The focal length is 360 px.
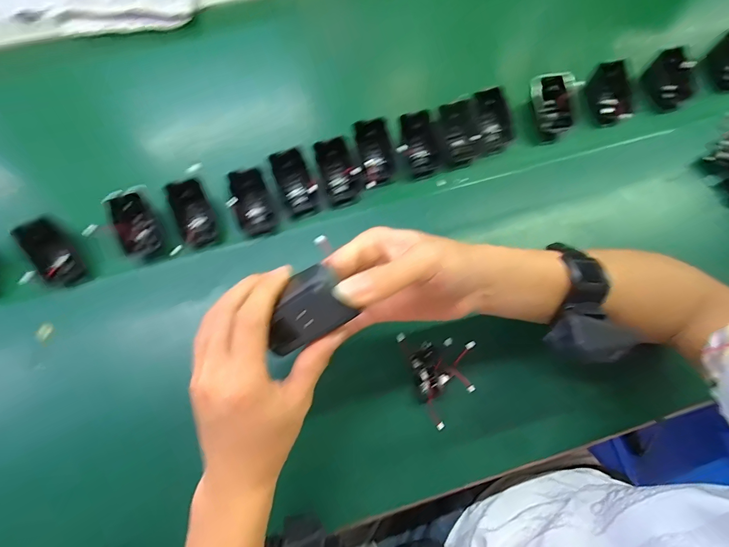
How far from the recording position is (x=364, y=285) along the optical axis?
21.6 cm

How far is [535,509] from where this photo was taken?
0.368 meters

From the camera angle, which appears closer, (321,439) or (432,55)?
(321,439)

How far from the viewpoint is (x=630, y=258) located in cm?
31.3

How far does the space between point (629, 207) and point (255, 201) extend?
49.0 cm

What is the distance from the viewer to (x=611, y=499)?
0.325m

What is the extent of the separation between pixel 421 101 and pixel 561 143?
822 millimetres

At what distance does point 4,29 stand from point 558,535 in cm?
92.6

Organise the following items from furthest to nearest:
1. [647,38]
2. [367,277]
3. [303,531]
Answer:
[647,38], [303,531], [367,277]

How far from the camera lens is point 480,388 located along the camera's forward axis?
37.0 centimetres

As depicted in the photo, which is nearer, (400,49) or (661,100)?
(661,100)

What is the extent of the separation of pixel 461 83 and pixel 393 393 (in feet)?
3.367

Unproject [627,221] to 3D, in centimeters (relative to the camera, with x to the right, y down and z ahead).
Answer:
(36.3, -7.1, 49.5)

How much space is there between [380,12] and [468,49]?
0.904 feet

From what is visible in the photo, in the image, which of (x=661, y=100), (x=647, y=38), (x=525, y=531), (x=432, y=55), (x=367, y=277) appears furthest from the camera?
(x=432, y=55)

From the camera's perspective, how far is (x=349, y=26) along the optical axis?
1103 mm

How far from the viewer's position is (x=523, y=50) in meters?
0.914

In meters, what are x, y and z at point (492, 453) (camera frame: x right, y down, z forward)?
(0.128, 0.180, 0.358)

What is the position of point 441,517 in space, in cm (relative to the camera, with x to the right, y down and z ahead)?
(9.0, 28.6, 42.0)

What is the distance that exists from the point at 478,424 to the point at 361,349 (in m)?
0.142

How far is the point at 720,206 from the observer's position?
1.372ft

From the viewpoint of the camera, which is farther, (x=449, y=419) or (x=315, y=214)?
(x=315, y=214)

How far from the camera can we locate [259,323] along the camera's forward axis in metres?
0.221
